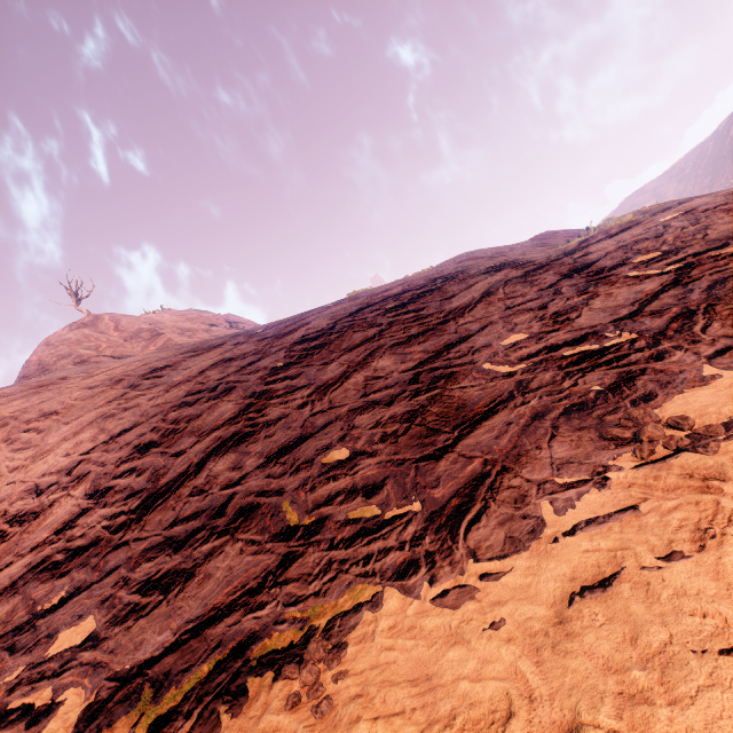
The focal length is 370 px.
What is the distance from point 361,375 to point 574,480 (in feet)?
13.3

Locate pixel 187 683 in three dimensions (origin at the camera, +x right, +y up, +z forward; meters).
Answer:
(-1.22, -2.16, 2.50)

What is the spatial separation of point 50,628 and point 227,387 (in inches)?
185

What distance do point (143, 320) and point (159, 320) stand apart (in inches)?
56.0

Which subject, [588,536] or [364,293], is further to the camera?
[364,293]

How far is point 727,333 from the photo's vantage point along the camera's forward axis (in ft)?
10.8

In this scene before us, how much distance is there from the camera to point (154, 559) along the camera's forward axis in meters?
4.20

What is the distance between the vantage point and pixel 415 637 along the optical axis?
204 centimetres

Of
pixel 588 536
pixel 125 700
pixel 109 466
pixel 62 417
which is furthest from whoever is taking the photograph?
pixel 62 417

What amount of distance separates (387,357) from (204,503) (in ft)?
11.7

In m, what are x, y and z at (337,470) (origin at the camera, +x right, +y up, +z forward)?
(-0.33, -1.18, 4.17)

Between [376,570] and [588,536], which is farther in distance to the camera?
[376,570]

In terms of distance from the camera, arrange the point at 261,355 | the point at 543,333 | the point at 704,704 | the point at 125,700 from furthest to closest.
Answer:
the point at 261,355
the point at 543,333
the point at 125,700
the point at 704,704

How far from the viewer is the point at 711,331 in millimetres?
3428

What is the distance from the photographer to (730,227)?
19.1ft

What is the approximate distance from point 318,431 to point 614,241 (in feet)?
23.0

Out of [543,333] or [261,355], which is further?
[261,355]

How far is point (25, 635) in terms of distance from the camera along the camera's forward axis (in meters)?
3.93

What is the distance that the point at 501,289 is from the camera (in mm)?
7316

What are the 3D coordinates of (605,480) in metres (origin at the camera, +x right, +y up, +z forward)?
(1.56, -0.74, 2.39)

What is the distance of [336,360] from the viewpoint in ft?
23.4

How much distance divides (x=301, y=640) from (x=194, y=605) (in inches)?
55.8

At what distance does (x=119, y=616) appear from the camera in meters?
3.53
